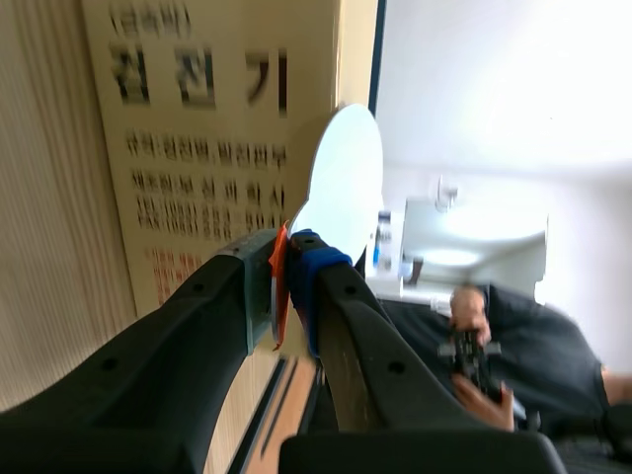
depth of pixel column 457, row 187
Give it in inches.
112.4 inches.

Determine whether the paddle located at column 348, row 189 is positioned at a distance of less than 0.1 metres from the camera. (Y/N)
N.

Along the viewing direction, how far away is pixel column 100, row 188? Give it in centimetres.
17.2 centimetres.

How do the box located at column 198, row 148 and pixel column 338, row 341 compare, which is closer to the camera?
Pixel column 338, row 341.

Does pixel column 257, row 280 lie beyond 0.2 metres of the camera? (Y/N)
N.

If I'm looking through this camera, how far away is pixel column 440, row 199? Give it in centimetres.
288.1 centimetres.

